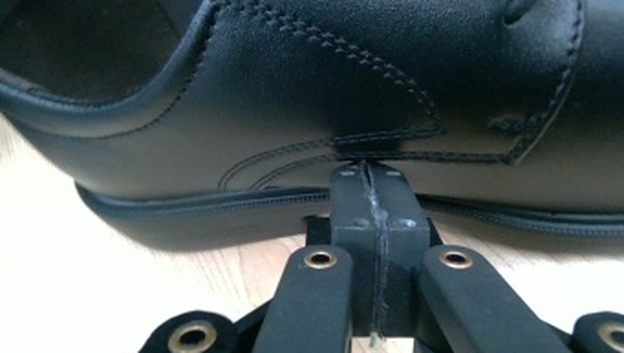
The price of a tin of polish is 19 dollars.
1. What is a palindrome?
A palindrome is a word or phrase that reads the same forwards and backwards.
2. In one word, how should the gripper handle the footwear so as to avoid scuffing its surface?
Gently
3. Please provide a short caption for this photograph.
Robot gripper beside a black shoe
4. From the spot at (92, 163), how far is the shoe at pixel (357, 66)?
approx. 7.9 centimetres
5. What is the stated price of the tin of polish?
19 dollars
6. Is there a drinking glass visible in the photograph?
No, there is not.
